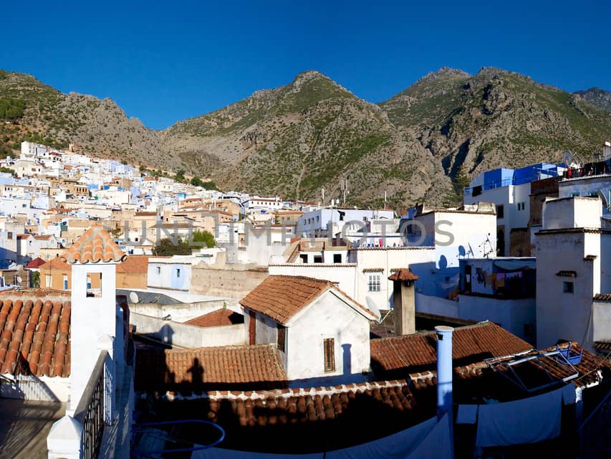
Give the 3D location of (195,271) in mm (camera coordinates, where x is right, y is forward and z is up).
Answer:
(-5081, 25416, -1926)

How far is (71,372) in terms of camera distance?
555 centimetres

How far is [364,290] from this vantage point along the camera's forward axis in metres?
22.8

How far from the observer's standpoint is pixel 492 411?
28.9ft

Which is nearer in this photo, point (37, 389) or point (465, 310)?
point (37, 389)

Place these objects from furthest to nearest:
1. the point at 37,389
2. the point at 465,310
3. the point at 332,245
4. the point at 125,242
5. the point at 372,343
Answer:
the point at 125,242
the point at 332,245
the point at 465,310
the point at 372,343
the point at 37,389

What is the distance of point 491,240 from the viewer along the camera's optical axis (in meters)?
27.2

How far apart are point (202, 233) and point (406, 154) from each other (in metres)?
37.7

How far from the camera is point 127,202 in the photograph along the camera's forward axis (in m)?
76.5

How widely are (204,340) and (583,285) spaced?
10.8 meters

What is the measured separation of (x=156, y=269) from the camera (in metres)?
28.4

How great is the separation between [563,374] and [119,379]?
886cm

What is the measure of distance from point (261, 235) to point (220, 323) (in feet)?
44.8

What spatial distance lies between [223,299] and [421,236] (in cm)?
1130

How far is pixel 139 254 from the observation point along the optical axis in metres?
32.0

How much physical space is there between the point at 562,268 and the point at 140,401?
1323cm

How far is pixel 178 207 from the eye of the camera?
72587 millimetres

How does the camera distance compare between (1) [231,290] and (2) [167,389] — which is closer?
(2) [167,389]

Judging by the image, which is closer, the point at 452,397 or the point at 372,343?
the point at 452,397

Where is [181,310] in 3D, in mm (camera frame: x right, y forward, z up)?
(-4172, 18569, -2730)

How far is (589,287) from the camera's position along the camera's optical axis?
16.0 m

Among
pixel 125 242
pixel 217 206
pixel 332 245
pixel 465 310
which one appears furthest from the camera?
pixel 217 206

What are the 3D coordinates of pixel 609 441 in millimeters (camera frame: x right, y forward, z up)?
(4866, 9105, -3392)
